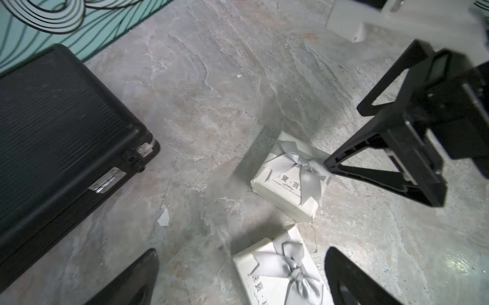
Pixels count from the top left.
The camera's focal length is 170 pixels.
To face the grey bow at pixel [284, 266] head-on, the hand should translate 41 mm to the right and 76 mm down.
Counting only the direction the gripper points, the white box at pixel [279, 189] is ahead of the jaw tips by 84 mm.
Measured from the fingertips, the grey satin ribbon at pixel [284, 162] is 115 mm away.
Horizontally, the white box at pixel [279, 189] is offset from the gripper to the right.
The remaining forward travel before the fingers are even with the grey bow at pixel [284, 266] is 40 mm.
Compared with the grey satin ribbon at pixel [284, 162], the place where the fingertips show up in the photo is lower.
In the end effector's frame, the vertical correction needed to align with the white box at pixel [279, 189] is 25 mm down.
